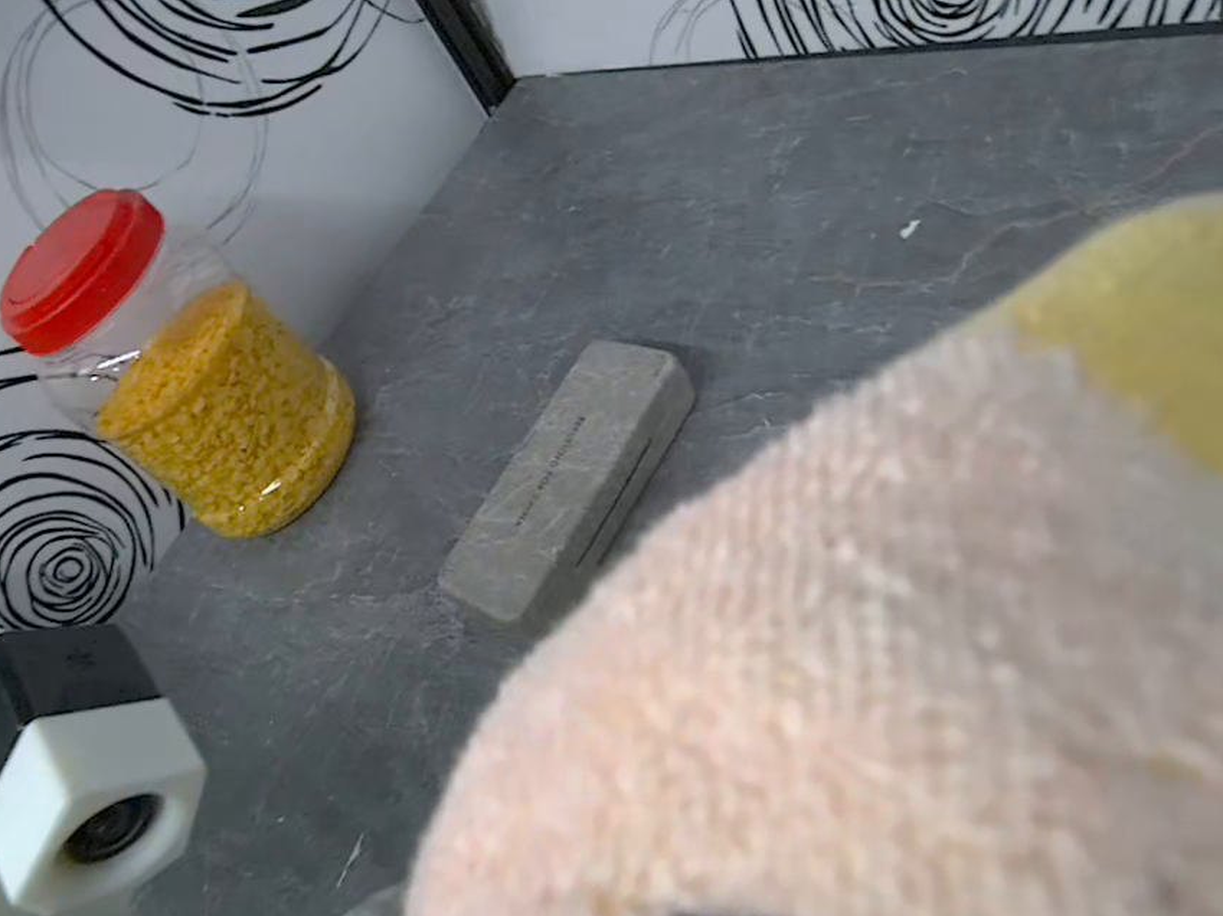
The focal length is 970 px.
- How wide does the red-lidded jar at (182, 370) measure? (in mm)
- 123 millimeters.
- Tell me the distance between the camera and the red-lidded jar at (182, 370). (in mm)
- 584 millimeters.
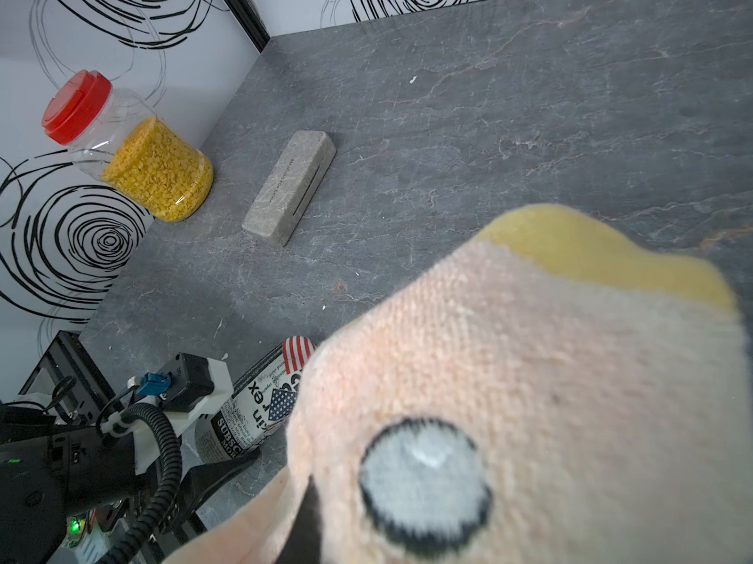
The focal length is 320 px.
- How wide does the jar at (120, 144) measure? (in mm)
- 124 millimeters.
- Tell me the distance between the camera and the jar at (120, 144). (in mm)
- 462 millimeters.
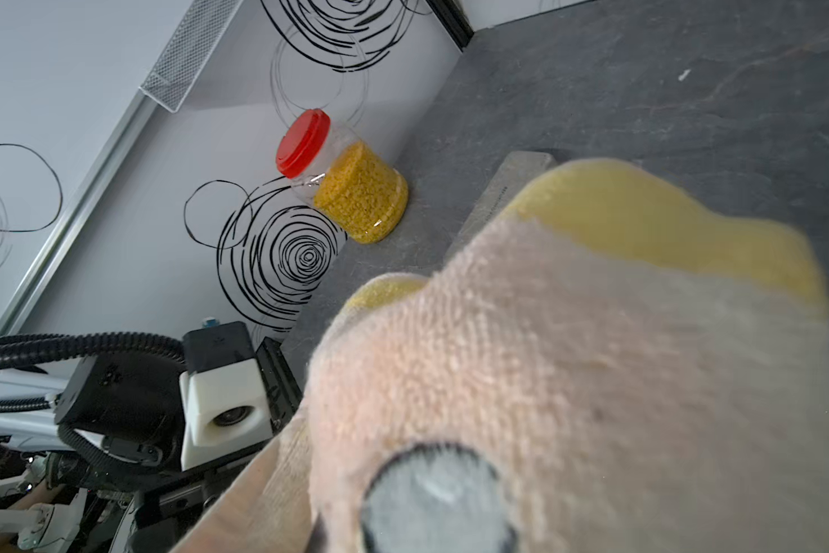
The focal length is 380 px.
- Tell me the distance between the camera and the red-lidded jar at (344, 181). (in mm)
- 579 millimeters.
